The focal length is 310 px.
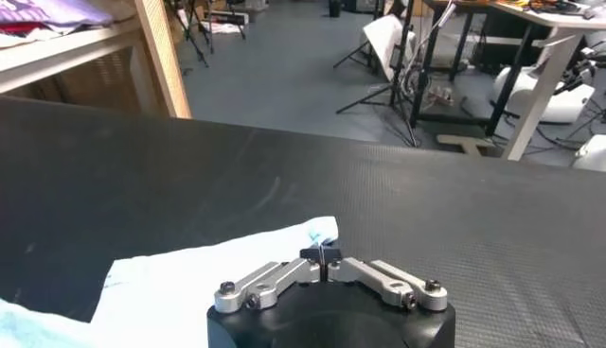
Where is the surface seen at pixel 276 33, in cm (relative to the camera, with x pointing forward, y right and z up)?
(403.9, -37.8, 189.5)

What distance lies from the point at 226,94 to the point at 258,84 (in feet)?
1.012

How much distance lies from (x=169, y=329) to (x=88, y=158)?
22.4 cm

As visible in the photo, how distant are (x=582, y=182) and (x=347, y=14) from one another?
5507 mm

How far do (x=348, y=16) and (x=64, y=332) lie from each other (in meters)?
5.529

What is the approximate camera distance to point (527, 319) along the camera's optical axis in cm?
18.8

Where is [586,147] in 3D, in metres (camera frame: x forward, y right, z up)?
(1.450, 1.324, 0.147)

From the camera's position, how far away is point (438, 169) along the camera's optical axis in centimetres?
30.6

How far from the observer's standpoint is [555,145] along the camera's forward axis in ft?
6.138

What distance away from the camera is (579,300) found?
198mm

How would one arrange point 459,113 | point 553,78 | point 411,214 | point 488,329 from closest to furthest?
point 488,329 → point 411,214 → point 553,78 → point 459,113

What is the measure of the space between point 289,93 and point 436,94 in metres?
1.137

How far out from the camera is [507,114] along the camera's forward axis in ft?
7.108

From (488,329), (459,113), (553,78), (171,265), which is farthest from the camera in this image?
(459,113)

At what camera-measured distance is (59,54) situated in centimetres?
67.1

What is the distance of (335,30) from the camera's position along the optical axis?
420.4 cm

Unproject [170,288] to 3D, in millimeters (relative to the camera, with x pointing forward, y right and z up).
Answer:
(200, -86, -71)

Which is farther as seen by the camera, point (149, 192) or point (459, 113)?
point (459, 113)

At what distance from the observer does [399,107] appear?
2277mm

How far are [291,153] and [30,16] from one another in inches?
28.15

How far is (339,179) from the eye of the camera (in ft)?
0.959

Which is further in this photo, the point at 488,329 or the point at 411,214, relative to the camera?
the point at 411,214

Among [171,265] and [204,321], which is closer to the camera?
[204,321]
